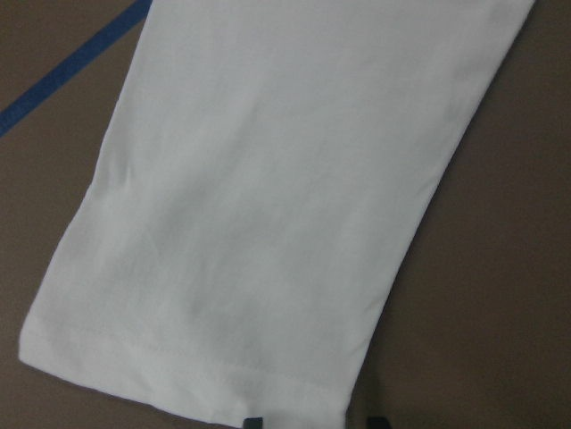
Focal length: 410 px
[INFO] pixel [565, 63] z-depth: 175 millimeters
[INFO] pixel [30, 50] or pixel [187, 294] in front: pixel [187, 294]
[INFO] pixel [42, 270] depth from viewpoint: 174 millimeters
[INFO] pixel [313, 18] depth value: 185 millimeters
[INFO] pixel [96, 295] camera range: 169 millimeters
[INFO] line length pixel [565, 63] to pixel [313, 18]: 109 millimeters
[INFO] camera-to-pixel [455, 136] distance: 172 millimeters
